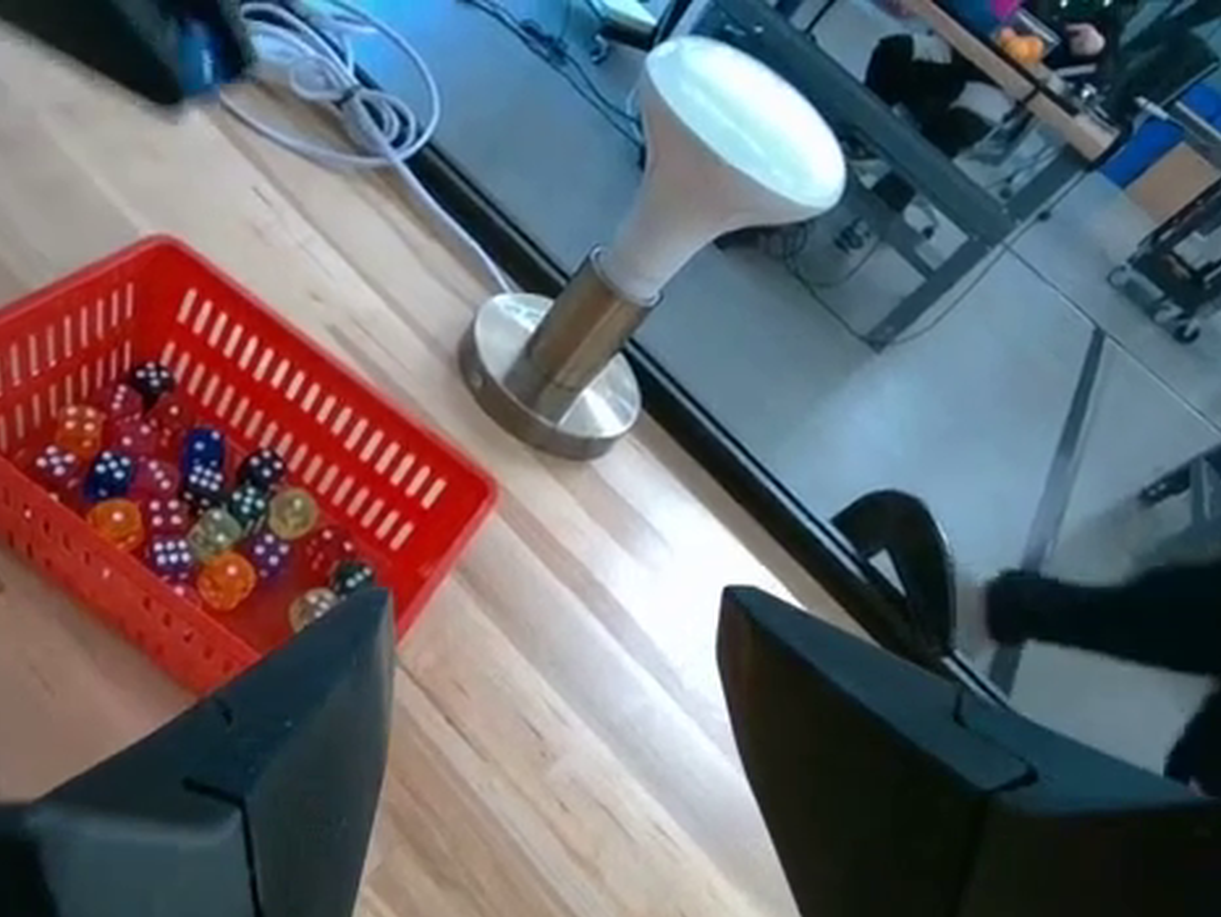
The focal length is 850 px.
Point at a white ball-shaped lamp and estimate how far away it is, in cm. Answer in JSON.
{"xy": [742, 145], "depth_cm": 32.2}
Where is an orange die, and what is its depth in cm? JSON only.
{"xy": [119, 509], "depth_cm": 27.3}
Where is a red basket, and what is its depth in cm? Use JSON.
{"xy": [148, 305], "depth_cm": 30.5}
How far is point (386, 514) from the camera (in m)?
0.319
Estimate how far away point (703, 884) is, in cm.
31.1
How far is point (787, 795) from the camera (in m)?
0.086
